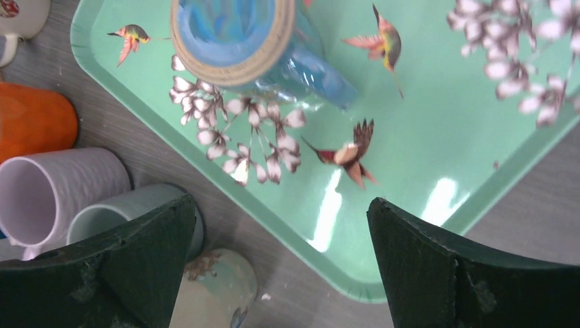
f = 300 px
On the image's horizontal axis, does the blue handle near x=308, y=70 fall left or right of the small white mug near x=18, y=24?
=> right
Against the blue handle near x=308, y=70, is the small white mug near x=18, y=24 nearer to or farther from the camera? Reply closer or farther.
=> farther
